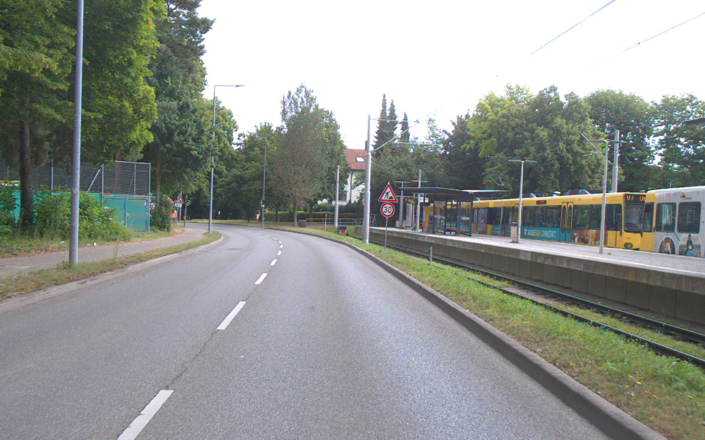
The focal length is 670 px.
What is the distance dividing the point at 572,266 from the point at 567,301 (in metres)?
3.18

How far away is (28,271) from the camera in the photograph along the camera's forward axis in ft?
49.3

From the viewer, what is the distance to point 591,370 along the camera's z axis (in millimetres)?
6130

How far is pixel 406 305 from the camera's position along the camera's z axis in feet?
38.3

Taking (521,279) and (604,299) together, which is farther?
(521,279)

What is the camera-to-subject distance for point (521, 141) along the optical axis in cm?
6611

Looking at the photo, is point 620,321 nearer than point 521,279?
Yes

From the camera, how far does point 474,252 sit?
33.2 m

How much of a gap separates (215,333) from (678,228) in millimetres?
22675

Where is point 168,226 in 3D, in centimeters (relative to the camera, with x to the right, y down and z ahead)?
(-1166, 40, 4230)

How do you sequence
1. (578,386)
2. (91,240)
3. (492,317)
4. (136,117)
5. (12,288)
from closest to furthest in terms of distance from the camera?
(578,386) < (492,317) < (12,288) < (136,117) < (91,240)

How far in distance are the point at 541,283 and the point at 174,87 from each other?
2629 centimetres

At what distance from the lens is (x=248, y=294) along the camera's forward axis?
516 inches

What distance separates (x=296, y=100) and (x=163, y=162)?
29864mm

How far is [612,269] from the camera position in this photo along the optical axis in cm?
1789

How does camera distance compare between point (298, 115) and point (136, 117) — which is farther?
point (298, 115)

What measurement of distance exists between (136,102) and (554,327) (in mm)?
15970

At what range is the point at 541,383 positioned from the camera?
6.29 m

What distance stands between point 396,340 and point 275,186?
63.9 meters

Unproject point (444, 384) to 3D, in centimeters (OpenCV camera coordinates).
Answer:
(84, 143, 616)

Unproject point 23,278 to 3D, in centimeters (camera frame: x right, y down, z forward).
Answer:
(-657, 112, 1336)

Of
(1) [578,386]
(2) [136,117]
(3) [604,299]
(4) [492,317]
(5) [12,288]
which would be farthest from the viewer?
(2) [136,117]

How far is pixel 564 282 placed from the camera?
22714mm
